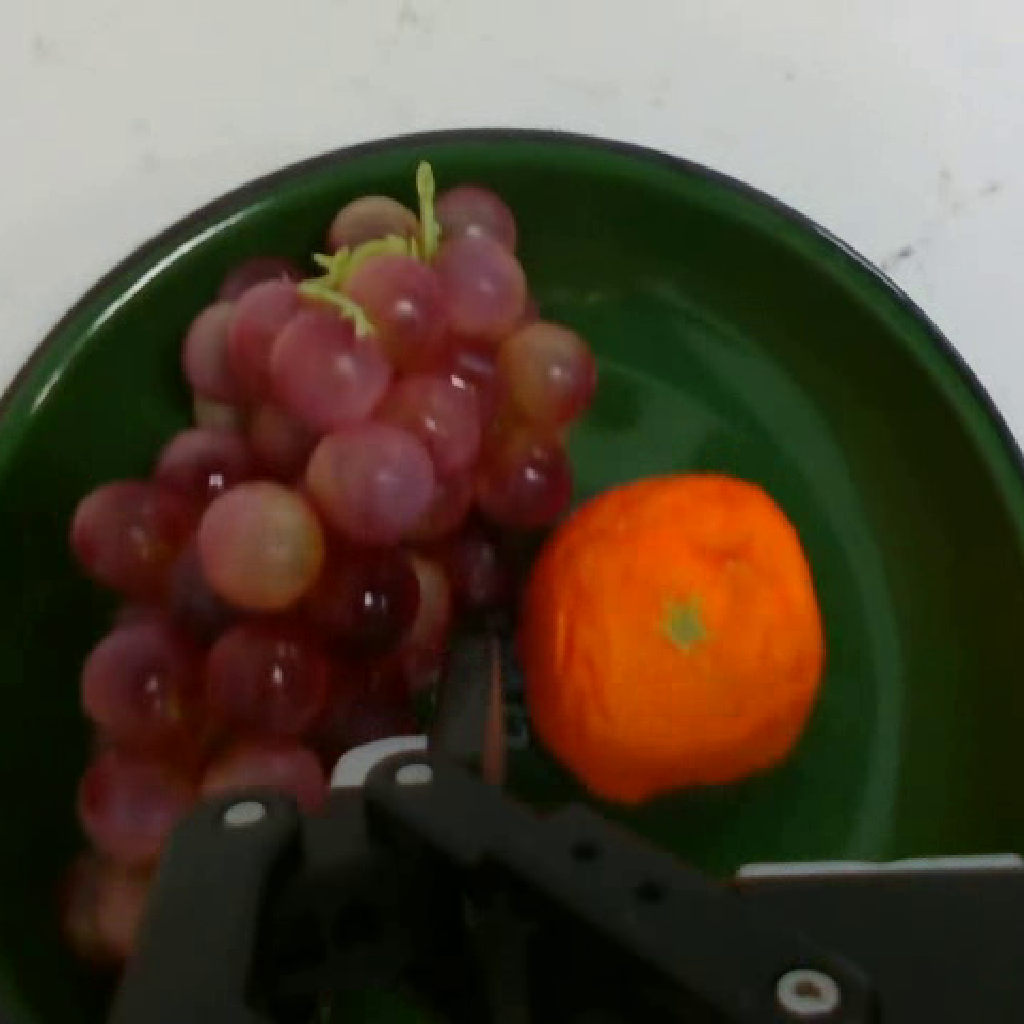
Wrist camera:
the orange width across: 2.2 inches
the orange near (670, 641) to the green plate near (766, 361) dist: 3.5 inches
